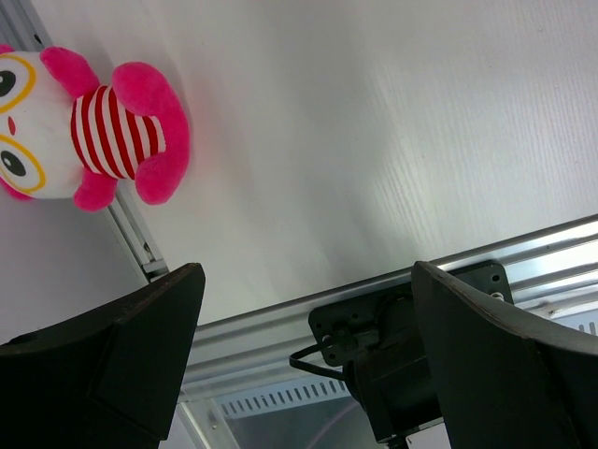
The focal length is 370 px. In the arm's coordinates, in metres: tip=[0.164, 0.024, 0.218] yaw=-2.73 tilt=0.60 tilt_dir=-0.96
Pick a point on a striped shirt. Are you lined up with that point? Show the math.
Striped shirt: pixel (115, 139)
Where the gripper would land if lowered vertically: (339, 185)
Error right in the image ≈ -0.179 m
Error up in the image ≈ 0.047 m
Image right, in the arm's axes = (cos(yaw), sin(yaw)) = (cos(-2.73), sin(-2.73)) = (-0.916, -0.400)
Image up, in the arm's axes = (-sin(yaw), cos(yaw)) = (0.400, -0.916)
Move = error right × image right + error up × image up = -0.179 × (-0.916, -0.400) + 0.047 × (0.400, -0.916) = (0.183, 0.029) m
Goal = tip + move = (0.164, 0.024) + (0.183, 0.029) = (0.347, 0.053) m
Length of the move = √(0.183² + 0.029²) = 0.185 m
Lined up (within 0.02 m)? 0.185 ≥ 0.02, so no
